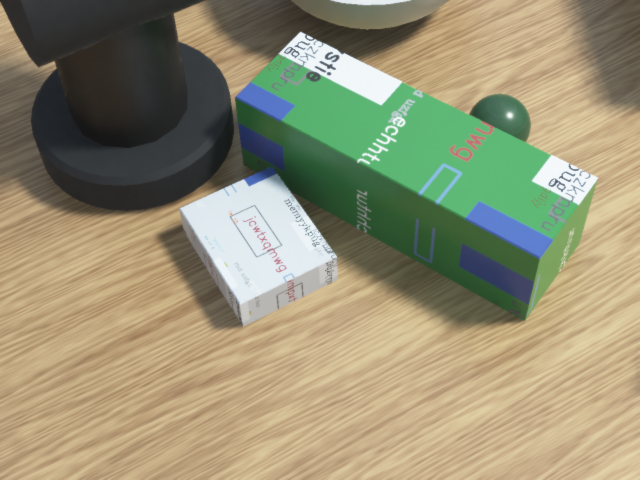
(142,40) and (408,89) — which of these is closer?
(142,40)

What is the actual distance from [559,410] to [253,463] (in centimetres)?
18.1

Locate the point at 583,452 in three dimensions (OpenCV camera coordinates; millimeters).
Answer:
(150, 121, 639)

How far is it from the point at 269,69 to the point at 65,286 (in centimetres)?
19.1

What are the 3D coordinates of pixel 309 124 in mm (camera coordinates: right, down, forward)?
(-7, -72, 696)

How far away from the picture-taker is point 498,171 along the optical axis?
26.38 inches

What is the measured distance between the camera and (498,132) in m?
0.688

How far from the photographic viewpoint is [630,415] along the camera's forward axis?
2.139 feet

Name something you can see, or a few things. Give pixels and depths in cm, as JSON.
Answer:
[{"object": "box", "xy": [259, 245], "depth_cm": 69.5}]

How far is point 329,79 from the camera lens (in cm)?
71.7

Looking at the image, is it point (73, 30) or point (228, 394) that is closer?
point (73, 30)

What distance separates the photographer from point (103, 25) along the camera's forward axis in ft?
2.065

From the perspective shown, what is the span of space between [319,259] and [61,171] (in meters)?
0.183

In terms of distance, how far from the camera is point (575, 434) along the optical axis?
25.43 inches

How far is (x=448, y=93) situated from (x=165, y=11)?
0.782ft

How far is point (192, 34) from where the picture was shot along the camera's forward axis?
2.763 feet

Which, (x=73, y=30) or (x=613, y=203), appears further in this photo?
(x=613, y=203)

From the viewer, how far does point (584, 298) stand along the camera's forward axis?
699 millimetres
